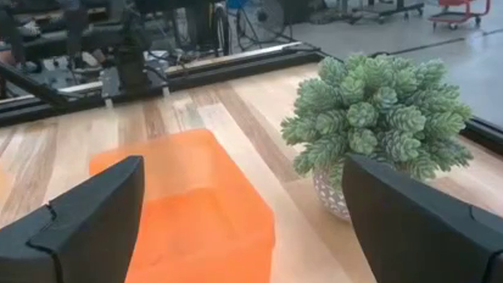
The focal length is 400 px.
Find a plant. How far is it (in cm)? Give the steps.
Pixel: (380, 111)
Edge pixels: (283, 130), (467, 107)
Size in the image = √((467 - 283)² + (130 - 107)²) = 185 px
True size ≈ 14.7 cm
Distance from the camera = focal length · true size / size in the image = 400 · 14.7 / 185 = 31.8 cm
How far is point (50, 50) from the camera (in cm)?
116.3
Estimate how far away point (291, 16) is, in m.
3.645
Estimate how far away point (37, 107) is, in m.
0.730
